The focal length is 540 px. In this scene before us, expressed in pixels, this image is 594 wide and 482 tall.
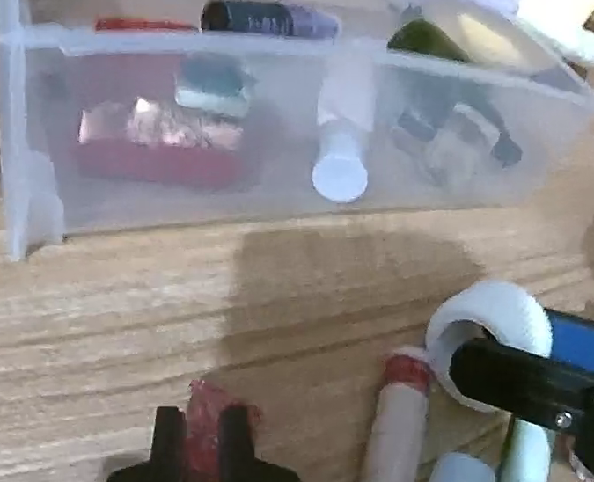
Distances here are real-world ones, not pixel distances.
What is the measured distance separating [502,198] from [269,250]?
0.14 m

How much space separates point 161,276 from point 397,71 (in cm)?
9.9

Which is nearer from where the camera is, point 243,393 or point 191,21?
point 243,393

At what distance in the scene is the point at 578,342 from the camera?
0.521 ft

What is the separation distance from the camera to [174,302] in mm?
163

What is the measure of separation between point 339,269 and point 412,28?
0.17 m

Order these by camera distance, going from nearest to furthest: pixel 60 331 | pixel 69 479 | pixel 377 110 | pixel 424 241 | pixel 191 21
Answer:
1. pixel 69 479
2. pixel 60 331
3. pixel 377 110
4. pixel 424 241
5. pixel 191 21

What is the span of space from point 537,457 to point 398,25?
29.0 cm

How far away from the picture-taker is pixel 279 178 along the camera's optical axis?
0.18 m

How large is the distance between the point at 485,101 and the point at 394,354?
0.327 ft

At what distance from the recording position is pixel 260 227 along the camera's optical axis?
198 millimetres

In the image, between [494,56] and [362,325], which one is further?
[494,56]

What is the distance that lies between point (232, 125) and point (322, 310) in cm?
6.9

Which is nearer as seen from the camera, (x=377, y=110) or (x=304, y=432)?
(x=304, y=432)

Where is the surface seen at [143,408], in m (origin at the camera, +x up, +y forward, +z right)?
(-0.045, 0.137, -0.041)

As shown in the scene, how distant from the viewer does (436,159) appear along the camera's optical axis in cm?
21.3

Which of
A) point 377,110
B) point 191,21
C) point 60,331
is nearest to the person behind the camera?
point 60,331

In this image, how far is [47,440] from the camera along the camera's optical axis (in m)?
0.12

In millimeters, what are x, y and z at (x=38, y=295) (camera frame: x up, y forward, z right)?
(-16, 147, -77)

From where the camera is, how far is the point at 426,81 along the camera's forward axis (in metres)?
0.17

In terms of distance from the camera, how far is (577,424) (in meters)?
0.12

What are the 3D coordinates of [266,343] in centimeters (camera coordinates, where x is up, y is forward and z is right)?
(-3.2, 16.5, -0.9)

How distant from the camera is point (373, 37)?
0.35m
